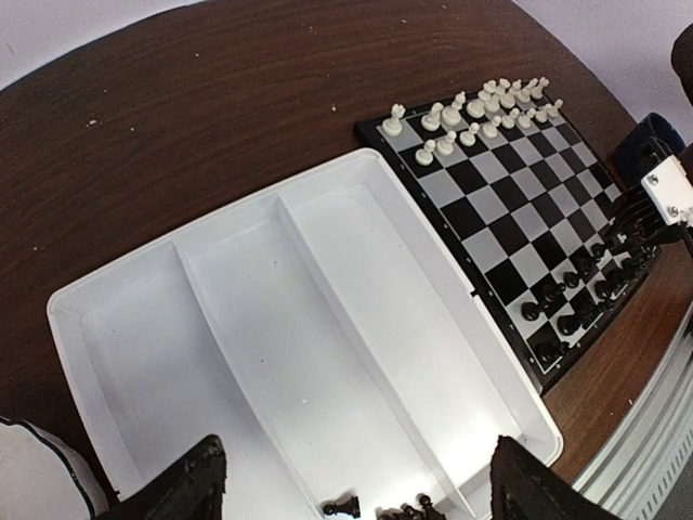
Please report the distance between the lens and point (326, 308). No need to be exact. It's 26 centimetres away.
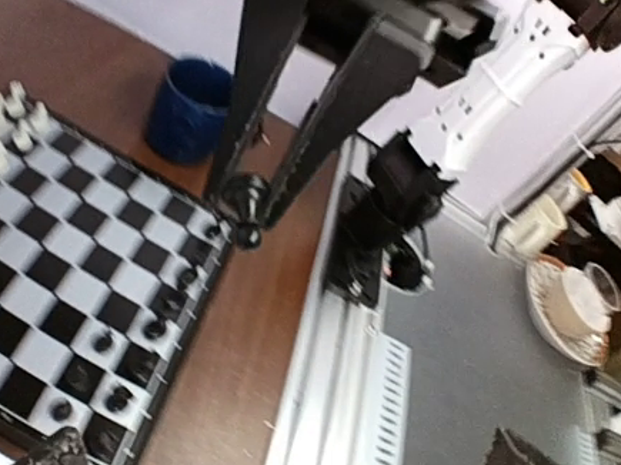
Please report the distance between the lens and point (164, 454). No need to be exact. It's 31 centimetres away.
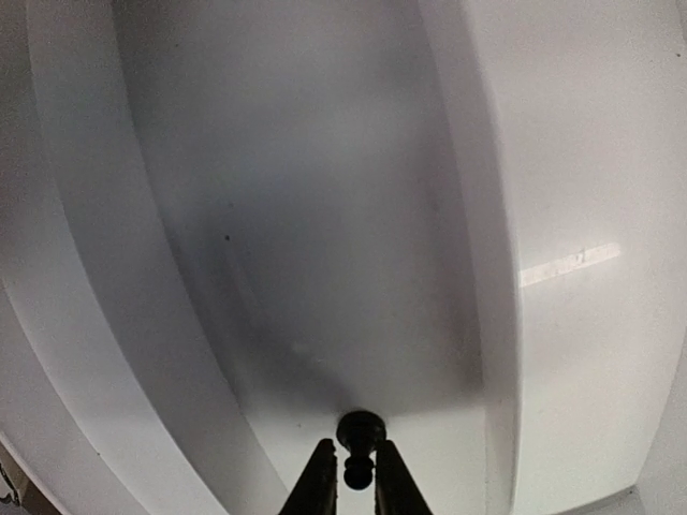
Please report the distance between the lens and point (265, 60). No need to be exact. It's 7 centimetres away.
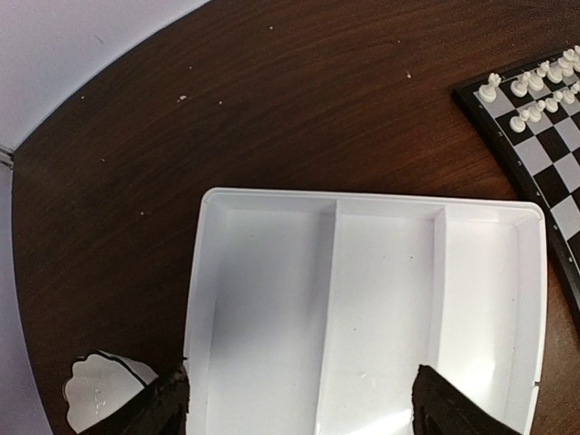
Please report the distance between the lens and point (407, 147). No need to be exact. It's 26 centimetres away.
